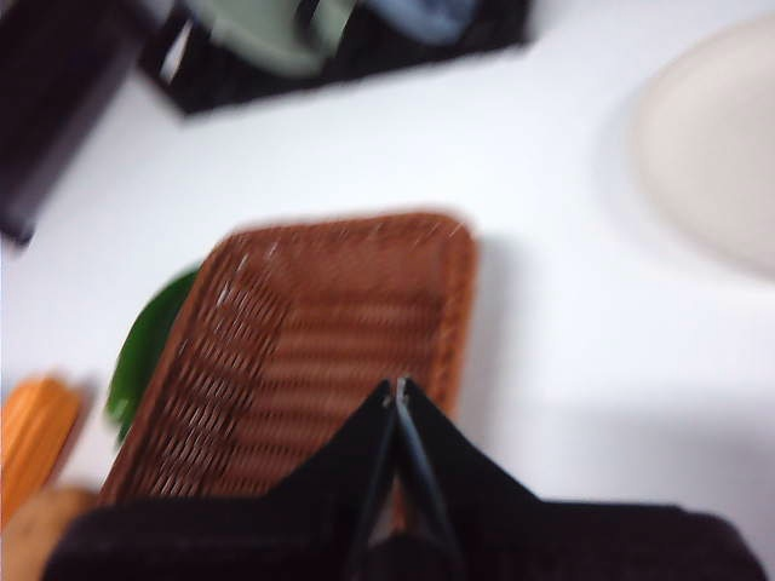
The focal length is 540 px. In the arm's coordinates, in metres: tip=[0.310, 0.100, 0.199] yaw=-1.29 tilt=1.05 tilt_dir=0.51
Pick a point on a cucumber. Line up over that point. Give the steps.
Cucumber: at (147, 351)
Spot straight below the gripper: (530, 545)
Error right in the image: about -0.233 m
Error up in the image: about 0.128 m
Image right, in the arm's axes = (cos(yaw), sin(yaw)) = (cos(-1.29), sin(-1.29)) = (0.277, -0.961)
Image up, in the arm's axes = (-sin(yaw), cos(yaw)) = (0.961, 0.277)
Move = error right * image right + error up * image up = -0.233 * (0.277, -0.961) + 0.128 * (0.961, 0.277) = (0.058, 0.259) m
New position = tip + move = (0.310, 0.100) + (0.058, 0.259) = (0.368, 0.359) m
Length of the move = sqrt(0.058^2 + 0.259^2) = 0.265 m
Lined up to begin with (within 0.02 m)? 0.265 >= 0.02, so no
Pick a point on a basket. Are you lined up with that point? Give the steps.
Basket: at (328, 328)
Spot straight below the gripper: (530, 545)
Error right in the image: about -0.114 m
Error up in the image: about 0.141 m
Image right, in the arm's axes = (cos(yaw), sin(yaw)) = (cos(-1.29), sin(-1.29)) = (0.277, -0.961)
Image up, in the arm's axes = (-sin(yaw), cos(yaw)) = (0.961, 0.277)
Move = error right * image right + error up * image up = -0.114 * (0.277, -0.961) + 0.141 * (0.961, 0.277) = (0.104, 0.149) m
New position = tip + move = (0.310, 0.100) + (0.104, 0.149) = (0.414, 0.249) m
Length of the move = sqrt(0.104^2 + 0.149^2) = 0.182 m
Lined up (within 0.02 m)? 0.182 >= 0.02, so no
